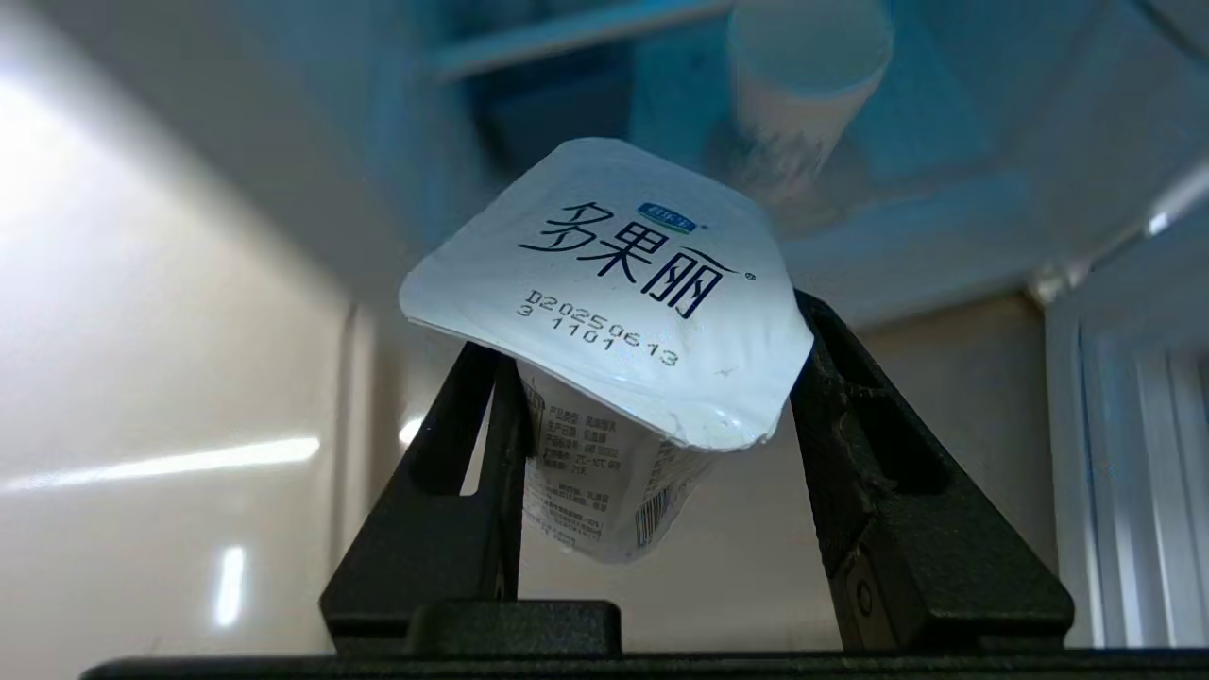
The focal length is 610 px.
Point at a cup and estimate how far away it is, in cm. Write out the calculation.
Position in the image: (812, 45)
Endpoints: (733, 101), (865, 101)
Apparent size = 865 - 733 = 132 px
True size ≈ 6.4 cm
Distance from the camera = focal length × true size / apparent size = 610 × 6.4 / 132 = 29.6 cm
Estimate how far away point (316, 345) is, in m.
0.428
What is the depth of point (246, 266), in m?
0.459
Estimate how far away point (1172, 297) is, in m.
0.290
